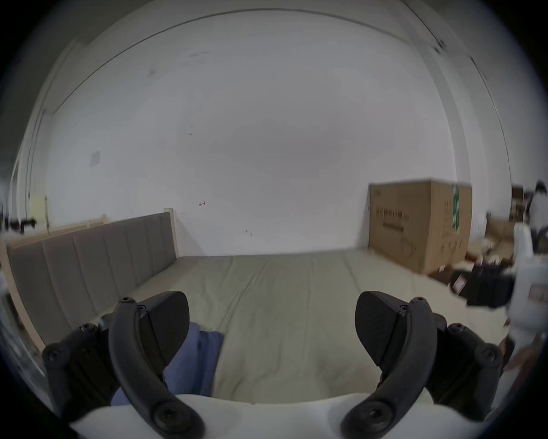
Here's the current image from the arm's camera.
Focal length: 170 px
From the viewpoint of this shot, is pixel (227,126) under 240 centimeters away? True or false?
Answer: true
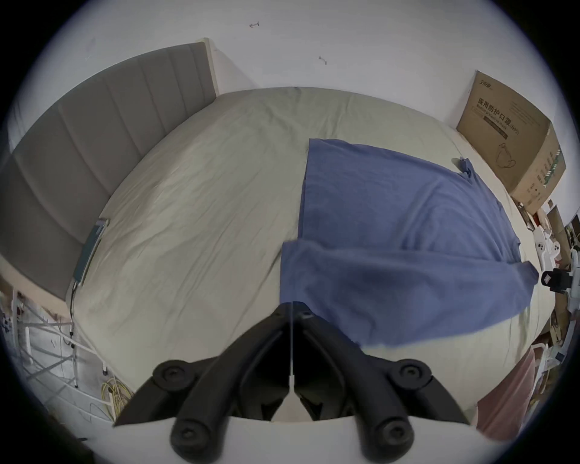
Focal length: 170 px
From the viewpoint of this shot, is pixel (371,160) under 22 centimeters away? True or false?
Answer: false
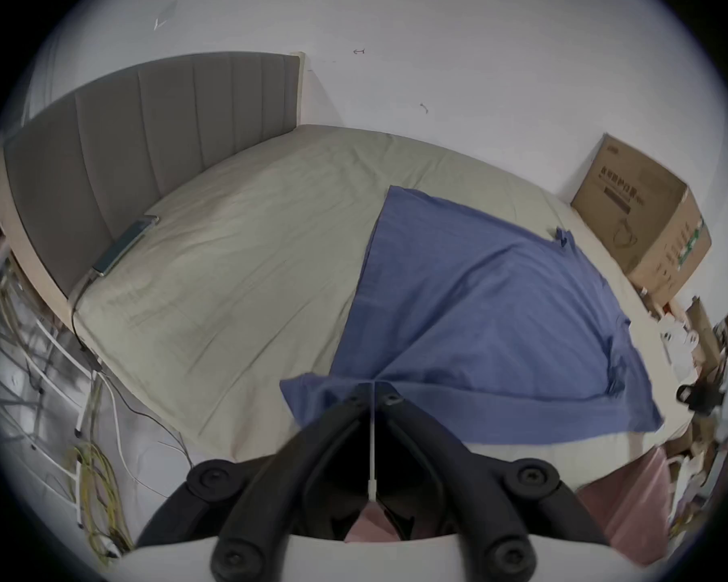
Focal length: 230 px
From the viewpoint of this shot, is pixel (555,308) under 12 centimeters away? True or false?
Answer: false
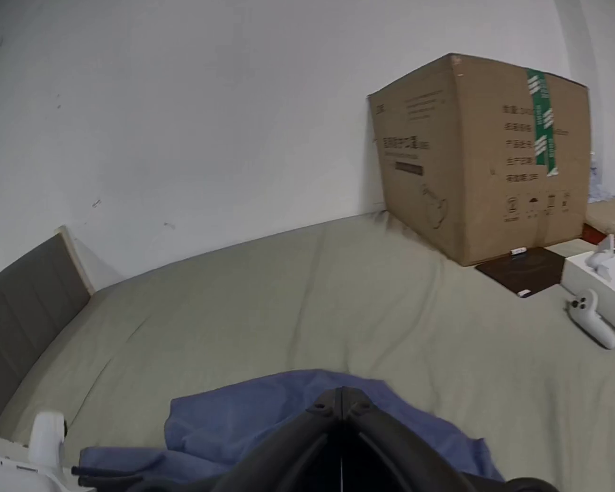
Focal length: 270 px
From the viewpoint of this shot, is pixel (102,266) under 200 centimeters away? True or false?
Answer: true
